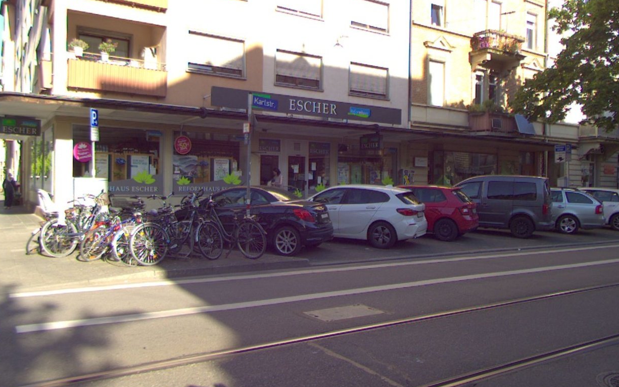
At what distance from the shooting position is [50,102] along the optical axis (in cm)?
1380

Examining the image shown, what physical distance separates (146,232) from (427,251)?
623cm

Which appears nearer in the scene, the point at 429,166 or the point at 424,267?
the point at 424,267

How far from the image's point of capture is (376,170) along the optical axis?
23.0 meters

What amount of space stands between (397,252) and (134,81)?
32.8ft

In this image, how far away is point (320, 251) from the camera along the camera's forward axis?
10.5 m

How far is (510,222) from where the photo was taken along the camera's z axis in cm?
1544

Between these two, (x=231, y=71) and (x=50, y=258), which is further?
(x=231, y=71)

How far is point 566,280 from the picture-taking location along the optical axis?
807cm

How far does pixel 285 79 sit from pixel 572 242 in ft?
37.3

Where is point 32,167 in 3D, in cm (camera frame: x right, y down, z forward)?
(-1167, -106, 2029)

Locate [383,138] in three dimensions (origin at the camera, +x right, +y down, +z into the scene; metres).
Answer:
(3.33, -2.39, 22.64)

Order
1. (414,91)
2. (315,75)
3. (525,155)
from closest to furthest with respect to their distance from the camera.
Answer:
1. (315,75)
2. (414,91)
3. (525,155)

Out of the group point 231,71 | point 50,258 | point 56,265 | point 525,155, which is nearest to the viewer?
point 56,265

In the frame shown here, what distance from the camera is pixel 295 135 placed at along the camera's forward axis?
65.5 ft

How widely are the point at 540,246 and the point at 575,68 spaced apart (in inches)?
380

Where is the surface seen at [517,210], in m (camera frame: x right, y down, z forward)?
(6.27, 0.49, 15.49)

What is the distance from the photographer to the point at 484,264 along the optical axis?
952 cm

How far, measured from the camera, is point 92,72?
14856 millimetres

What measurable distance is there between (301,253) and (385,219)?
2.59 meters

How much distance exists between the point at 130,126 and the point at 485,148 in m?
18.0

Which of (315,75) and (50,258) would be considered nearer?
(50,258)

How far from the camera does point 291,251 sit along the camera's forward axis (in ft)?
34.5
